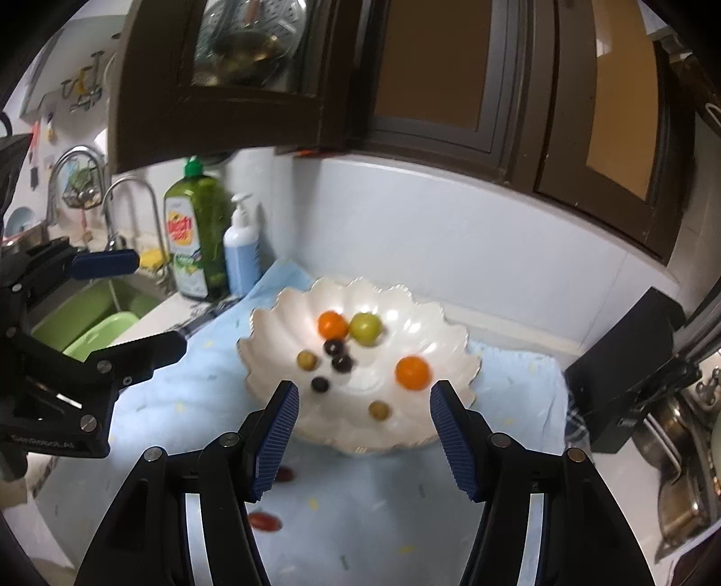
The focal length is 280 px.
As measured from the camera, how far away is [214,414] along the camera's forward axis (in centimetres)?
27.1

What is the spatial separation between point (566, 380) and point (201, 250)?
650 mm

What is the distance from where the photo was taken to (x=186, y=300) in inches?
17.57

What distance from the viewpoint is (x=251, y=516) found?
18.1 centimetres

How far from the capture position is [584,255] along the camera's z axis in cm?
31.6

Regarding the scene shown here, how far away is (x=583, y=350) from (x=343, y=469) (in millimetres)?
447

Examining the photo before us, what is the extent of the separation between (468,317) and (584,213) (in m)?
0.28

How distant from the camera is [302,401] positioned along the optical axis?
0.991ft

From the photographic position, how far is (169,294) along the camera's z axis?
471mm

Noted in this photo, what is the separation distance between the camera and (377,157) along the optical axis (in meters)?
0.39

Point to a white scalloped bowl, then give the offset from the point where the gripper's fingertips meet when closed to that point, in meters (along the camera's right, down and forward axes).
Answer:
(271, 334), offset (-0.123, -0.005, 0.218)

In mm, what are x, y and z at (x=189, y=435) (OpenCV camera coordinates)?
(-195, 139, 241)

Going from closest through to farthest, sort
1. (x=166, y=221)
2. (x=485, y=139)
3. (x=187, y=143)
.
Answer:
(x=187, y=143) → (x=166, y=221) → (x=485, y=139)

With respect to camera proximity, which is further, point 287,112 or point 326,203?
point 326,203

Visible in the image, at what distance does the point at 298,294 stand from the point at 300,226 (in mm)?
124

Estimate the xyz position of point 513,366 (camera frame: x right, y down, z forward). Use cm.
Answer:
(23.2, 8.7, 38.2)

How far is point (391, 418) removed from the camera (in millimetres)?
298

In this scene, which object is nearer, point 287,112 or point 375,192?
point 287,112
